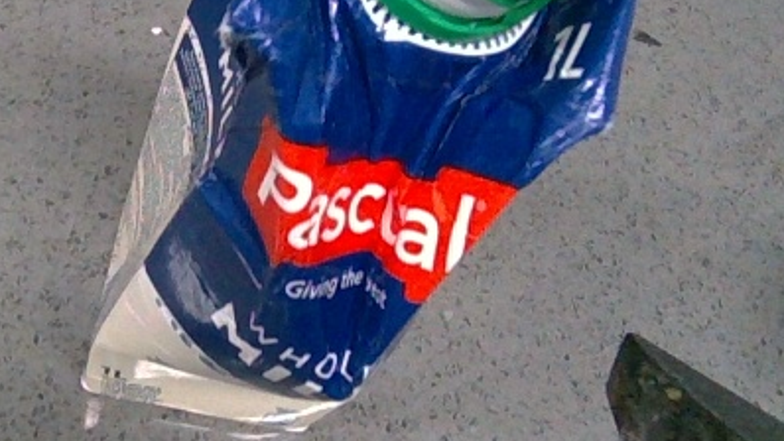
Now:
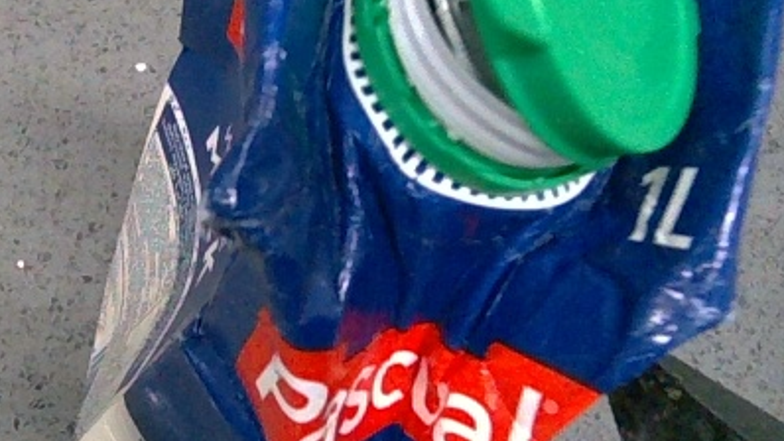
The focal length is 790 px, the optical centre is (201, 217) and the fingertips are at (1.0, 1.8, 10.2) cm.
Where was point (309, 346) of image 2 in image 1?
[298, 140]
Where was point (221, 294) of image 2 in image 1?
[234, 125]
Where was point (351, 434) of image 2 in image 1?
[332, 243]
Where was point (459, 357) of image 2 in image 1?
[417, 182]
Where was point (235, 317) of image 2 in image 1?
[243, 145]
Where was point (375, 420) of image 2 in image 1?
[351, 241]
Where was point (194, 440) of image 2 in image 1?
[205, 279]
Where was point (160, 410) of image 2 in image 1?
[177, 260]
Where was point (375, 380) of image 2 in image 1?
[351, 203]
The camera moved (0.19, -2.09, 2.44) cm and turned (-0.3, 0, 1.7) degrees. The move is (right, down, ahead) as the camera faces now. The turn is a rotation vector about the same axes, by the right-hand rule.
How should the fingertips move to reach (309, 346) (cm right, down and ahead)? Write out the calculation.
Match in image 1: (298, 140)
Lens distortion: small
Corrected for the turn = (298, 140) rotated by (0.3, 0, -1.7) degrees = (296, 133)
Disparity in y = 133 - 346 = -213 px
Pixels from centre = 133 - 217 = -84 px
Depth = (focal length · move down - pixels from centre · move ahead) / disparity = (790 · (-2.09) - (-84) · 2.44) / (-213) = (-1651.1 - (-204.96)) / (-213) = -1446.14 / (-213) = 6.8 cm
Right of the camera = (x - centre x) · depth / focal length = (309 - 201) · 6.8 / 790 = 0.9 cm
Down from the camera = (y - centre y) · depth / focal length = (346 - 217) · 6.8 / 790 = 1.1 cm
Offset = (right, down, depth) - fingertips = (0.9, 1.1, 6.8) - (1.0, 1.8, 10.2) = (-0.1, -0.7, -3.4) cm
Between the fingers? no
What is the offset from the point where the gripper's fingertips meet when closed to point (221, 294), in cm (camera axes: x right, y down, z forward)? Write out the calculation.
Match in image 1: (234, 125)
Lens distortion: small
Corrected for the turn = (234, 125) rotated by (0.3, 0, -1.7) degrees = (231, 120)
Disparity in y = 120 - 294 = -174 px
Pixels from centre = 120 - 217 = -97 px
Depth = (focal length · move down - pixels from centre · move ahead) / disparity = (790 · (-2.09) - (-97) · 2.44) / (-174) = (-1651.1 - (-236.68)) / (-174) = -1414.42 / (-174) = 8.1 cm
Right of the camera = (x - centre x) · depth / focal length = (221 - 201) · 8.1 / 790 = 0.2 cm
Down from the camera = (y - centre y) · depth / focal length = (294 - 217) · 8.1 / 790 = 0.8 cm
Offset = (right, down, depth) - fingertips = (0.2, 0.8, 8.1) - (1.0, 1.8, 10.2) = (-0.8, -1.0, -2.1) cm
Between the fingers? no
